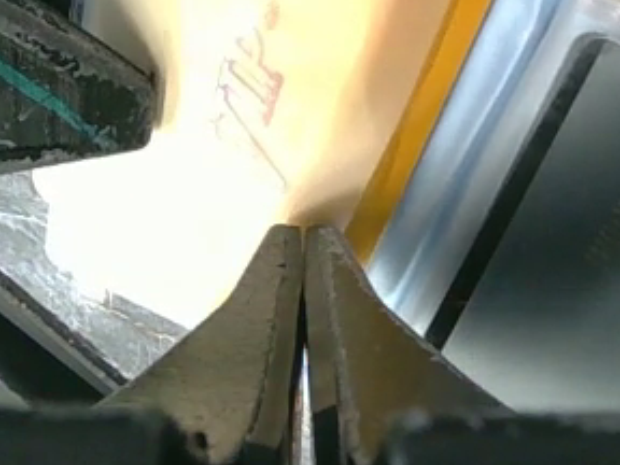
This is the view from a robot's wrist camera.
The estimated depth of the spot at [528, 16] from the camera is 12 cm.
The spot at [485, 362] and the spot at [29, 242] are 11 cm apart.
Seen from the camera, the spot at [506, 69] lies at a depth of 12 cm.
